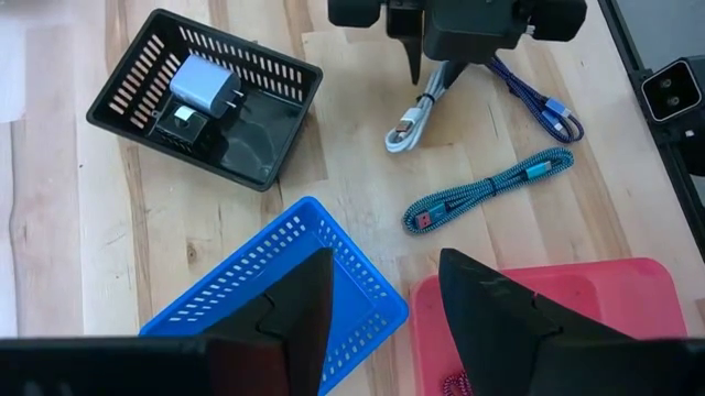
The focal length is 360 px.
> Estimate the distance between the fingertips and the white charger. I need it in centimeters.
27.2 cm
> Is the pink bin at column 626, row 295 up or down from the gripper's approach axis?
down
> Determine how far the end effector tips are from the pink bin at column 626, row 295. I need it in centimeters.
28.8 cm
